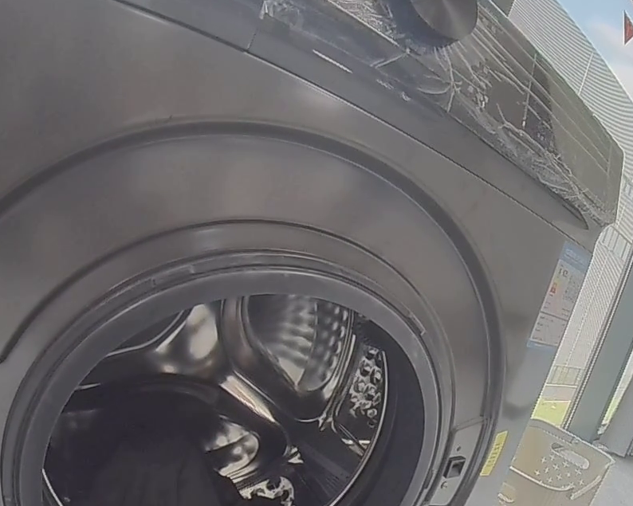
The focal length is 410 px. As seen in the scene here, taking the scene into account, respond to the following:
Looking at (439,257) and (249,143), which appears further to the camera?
(439,257)

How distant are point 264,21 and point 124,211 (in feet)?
0.365

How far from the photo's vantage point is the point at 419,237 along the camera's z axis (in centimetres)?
27.8

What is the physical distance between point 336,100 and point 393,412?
0.268 meters

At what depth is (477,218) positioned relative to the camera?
0.291 meters

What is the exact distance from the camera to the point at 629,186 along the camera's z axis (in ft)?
4.971

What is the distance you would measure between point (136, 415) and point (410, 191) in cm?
40.7

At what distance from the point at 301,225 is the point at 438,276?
0.111 metres

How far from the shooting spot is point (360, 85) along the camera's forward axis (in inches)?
9.10

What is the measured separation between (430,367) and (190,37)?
0.267 m

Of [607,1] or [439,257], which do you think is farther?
[607,1]

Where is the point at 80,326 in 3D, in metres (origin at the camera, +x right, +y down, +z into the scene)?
(-0.119, 0.031, 0.203)

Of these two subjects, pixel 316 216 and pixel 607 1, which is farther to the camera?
pixel 607 1

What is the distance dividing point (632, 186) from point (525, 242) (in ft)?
5.725

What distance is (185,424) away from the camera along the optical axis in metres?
0.479

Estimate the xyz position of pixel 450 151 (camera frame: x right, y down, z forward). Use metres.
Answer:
(0.084, -0.069, 0.265)

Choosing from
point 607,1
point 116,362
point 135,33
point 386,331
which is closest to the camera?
point 135,33

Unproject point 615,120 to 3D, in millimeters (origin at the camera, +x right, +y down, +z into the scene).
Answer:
(1129, -592, 1362)

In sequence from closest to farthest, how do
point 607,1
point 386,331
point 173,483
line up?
point 386,331 → point 173,483 → point 607,1

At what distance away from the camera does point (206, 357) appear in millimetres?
525

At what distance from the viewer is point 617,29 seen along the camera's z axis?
49.13 inches

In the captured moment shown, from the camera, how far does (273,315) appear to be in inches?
22.52

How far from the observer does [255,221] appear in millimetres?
235
